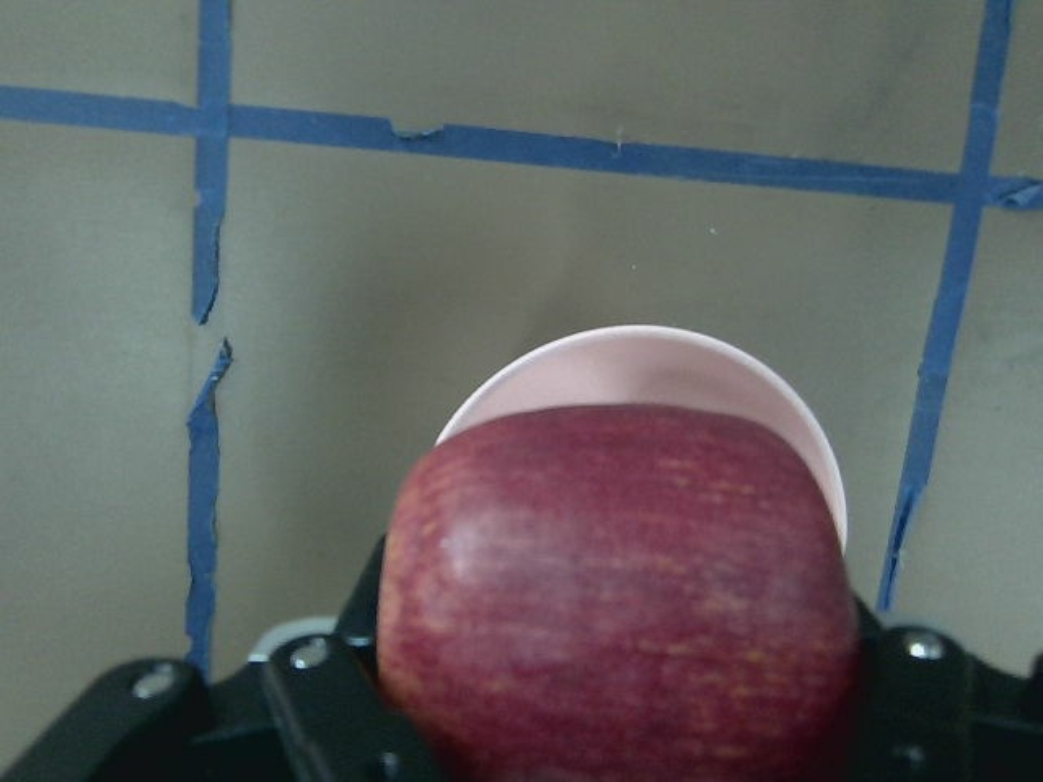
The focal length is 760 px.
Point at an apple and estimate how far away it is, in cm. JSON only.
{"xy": [616, 601], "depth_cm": 10.4}
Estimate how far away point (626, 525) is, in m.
0.108
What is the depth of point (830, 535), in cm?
11.9
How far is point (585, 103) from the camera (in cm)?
23.6
